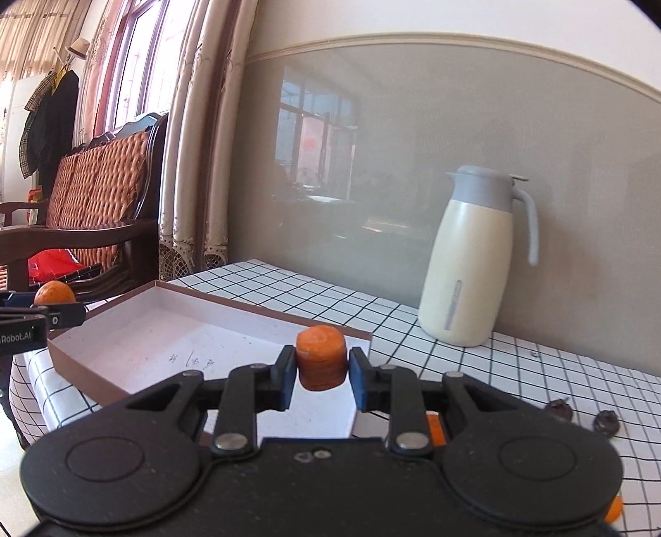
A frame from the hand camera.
Input: Can you tell me whether the carrot chunk at column 320, row 357 or the surface at column 379, row 207 is closer to the camera?
[A] the surface at column 379, row 207 [B] the carrot chunk at column 320, row 357
Output: B
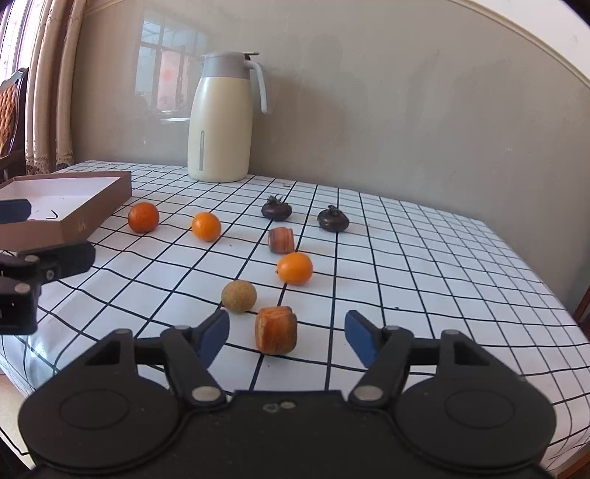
Input: Can you tell me whether the surface at column 72, row 303 or the surface at column 365, row 214 is closer to the camera?
[A] the surface at column 72, row 303 [B] the surface at column 365, row 214
Output: A
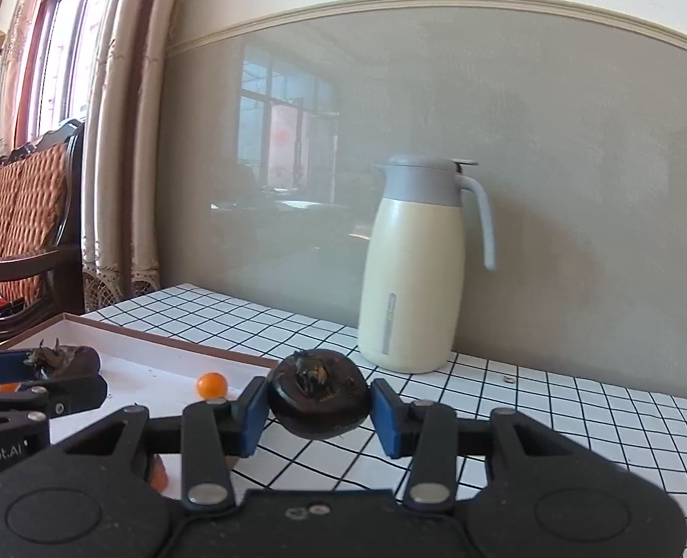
Input: Can you tell me whether the box at column 92, row 331 or the surface at column 386, row 31 is closer to the camera?
[A] the box at column 92, row 331 [B] the surface at column 386, row 31
Output: A
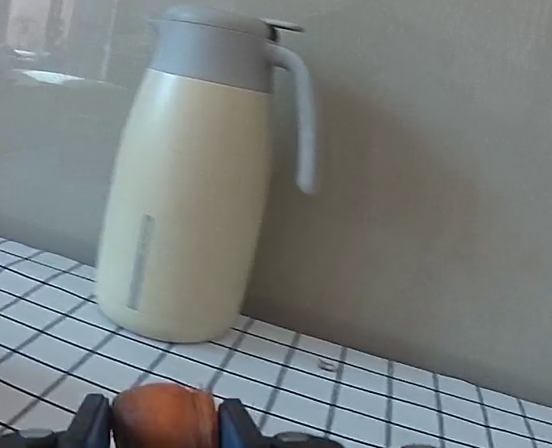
Input: Can you tell me whether the surface at column 509, row 358 or the brownish-orange squat fruit at column 167, row 435 is closer to the camera?
[A] the brownish-orange squat fruit at column 167, row 435 [B] the surface at column 509, row 358
Output: A
